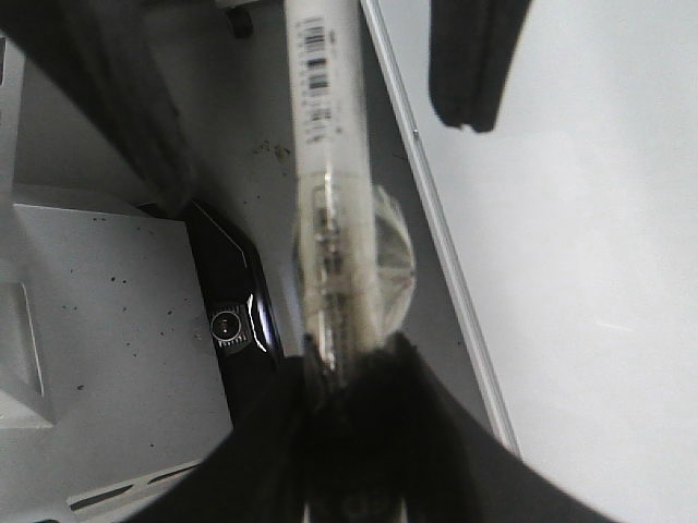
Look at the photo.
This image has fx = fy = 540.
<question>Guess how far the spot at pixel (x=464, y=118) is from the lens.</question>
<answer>Approximately 11.6 cm</answer>
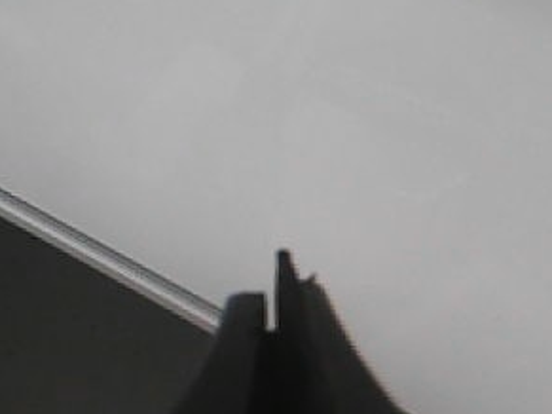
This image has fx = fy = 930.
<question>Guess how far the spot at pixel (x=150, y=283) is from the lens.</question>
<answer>Approximately 50.2 cm</answer>
